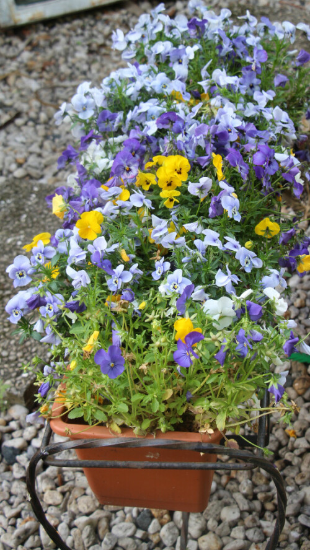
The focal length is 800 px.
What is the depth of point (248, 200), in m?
0.98
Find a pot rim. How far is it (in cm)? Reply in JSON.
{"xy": [125, 432], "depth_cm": 82.9}
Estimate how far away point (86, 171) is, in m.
1.04
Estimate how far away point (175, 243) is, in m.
0.88
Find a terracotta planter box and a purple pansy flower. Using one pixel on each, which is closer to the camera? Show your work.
Terracotta planter box: at (144, 479), depth ≈ 86.8 cm
Purple pansy flower: at (187, 349), depth ≈ 77.2 cm
Compare the depths: 77.2 < 86.8
Closer to the camera: purple pansy flower
